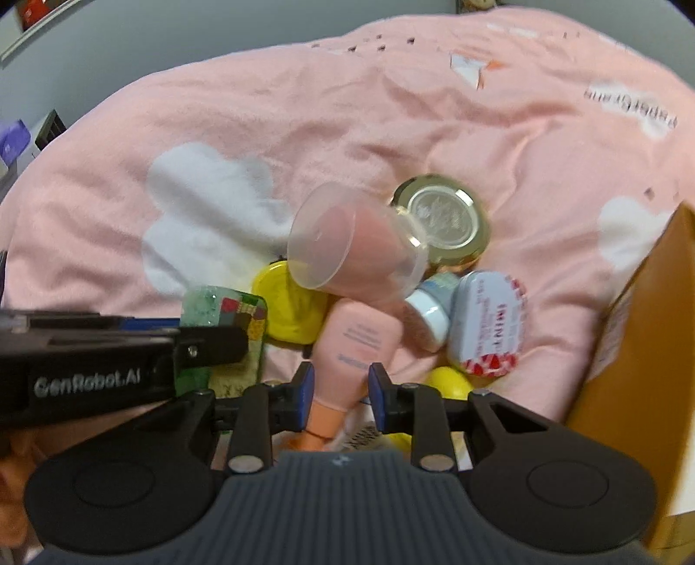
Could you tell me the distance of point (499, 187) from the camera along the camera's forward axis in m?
0.232

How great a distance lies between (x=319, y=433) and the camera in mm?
168

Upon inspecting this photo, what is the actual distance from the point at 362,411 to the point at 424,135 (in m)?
0.212

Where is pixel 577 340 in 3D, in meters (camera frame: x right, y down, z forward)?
(0.150, 0.030, 0.167)

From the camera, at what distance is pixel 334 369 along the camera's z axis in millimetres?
174

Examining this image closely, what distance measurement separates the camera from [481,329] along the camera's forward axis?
0.531 feet

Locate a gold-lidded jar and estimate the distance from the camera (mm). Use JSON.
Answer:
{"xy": [442, 217], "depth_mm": 210}

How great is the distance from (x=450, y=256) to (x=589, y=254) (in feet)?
0.345

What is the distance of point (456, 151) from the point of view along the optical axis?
24.1 cm

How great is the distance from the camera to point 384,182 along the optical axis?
0.225 metres

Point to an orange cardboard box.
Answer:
[643, 326]

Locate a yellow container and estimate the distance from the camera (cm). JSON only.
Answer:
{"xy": [291, 305], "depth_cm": 19.7}

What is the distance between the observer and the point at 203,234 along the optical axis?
0.617 feet

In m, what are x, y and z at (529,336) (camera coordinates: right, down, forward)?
(0.113, 0.026, 0.173)

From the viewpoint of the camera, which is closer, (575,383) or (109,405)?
(109,405)

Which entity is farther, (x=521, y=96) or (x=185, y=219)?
(x=521, y=96)

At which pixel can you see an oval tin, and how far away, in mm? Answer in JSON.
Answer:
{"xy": [486, 320], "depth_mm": 162}

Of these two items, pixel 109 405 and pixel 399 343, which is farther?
pixel 399 343

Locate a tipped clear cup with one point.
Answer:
[352, 248]

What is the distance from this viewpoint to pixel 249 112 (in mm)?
194

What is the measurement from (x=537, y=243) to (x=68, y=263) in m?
0.298

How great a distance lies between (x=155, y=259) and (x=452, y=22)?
26.13 inches

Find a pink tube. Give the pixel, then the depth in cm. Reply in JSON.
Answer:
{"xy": [361, 334], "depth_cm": 17.6}
